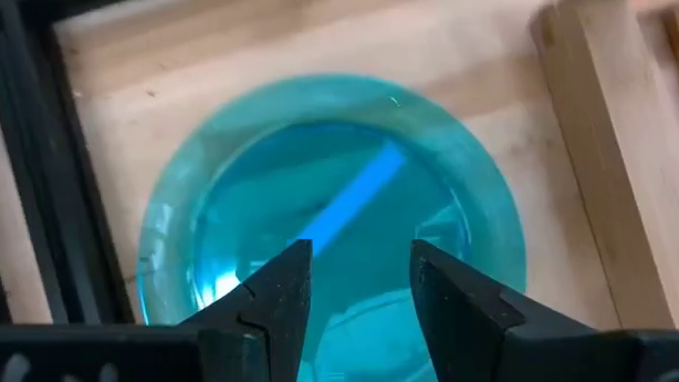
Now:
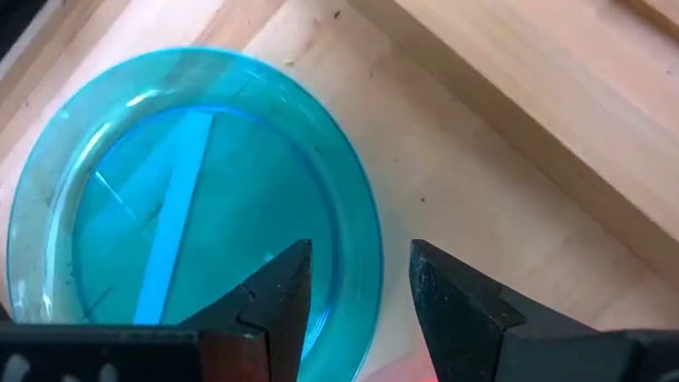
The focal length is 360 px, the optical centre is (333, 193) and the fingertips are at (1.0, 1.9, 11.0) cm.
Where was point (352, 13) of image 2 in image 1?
[560, 148]
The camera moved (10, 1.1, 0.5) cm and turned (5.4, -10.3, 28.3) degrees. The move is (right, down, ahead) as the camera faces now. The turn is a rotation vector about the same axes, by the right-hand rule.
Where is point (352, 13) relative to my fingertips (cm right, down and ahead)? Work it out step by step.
Same point in image 1: (560, 148)
Lens distortion: small
With the camera's turn undone = (560, 148) rotated by (-5.4, 10.3, -28.3) degrees = (605, 47)
Parallax in x = 605 - 352 = 253 px
Pixels from centre = 605 - 333 = 272 px
Depth = (focal length × move right - pixels from centre × move ahead) / parallax = (360 × 10 - 272 × 0.5) / 253 = (3600 - 136) / 253 = 3464 / 253 = 13.7 cm
Right of the camera = (x - centre x) × depth / focal length = (352 - 333) × 13.7 / 360 = 0.7 cm
Down from the camera = (y - centre y) × depth / focal length = (13 - 193) × 13.7 / 360 = -6.8 cm
Offset = (right, down, depth) - fingertips = (0.7, -6.8, 13.7) - (1.0, 1.9, 11.0) = (-0.3, -8.7, 2.7) cm
If I closed now, would that point be between the fingertips? no
